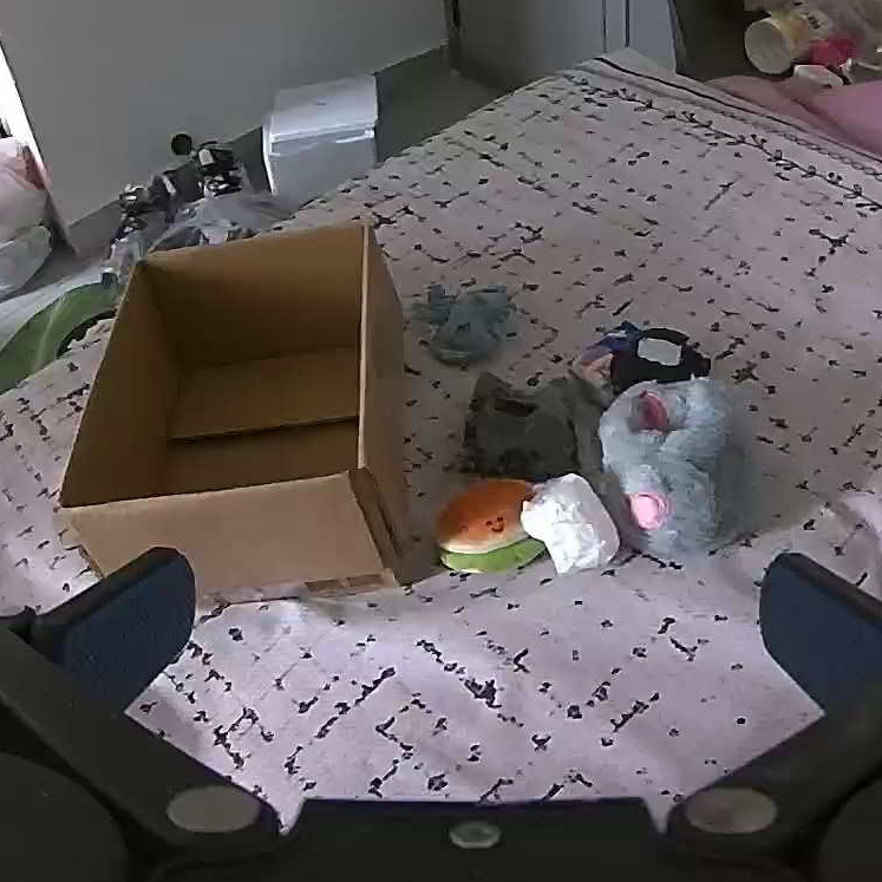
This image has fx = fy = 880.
Prompt: With 12 o'clock as straight ahead, which is closer to the direction of the grey plush toy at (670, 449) for a viewer in front of the camera looking back at it: 9 o'clock or 3 o'clock?
Response: 9 o'clock

Prompt: A crop window starts centred on the image; to move it farther from the grey plush toy, should it slide left or right?
Response: left

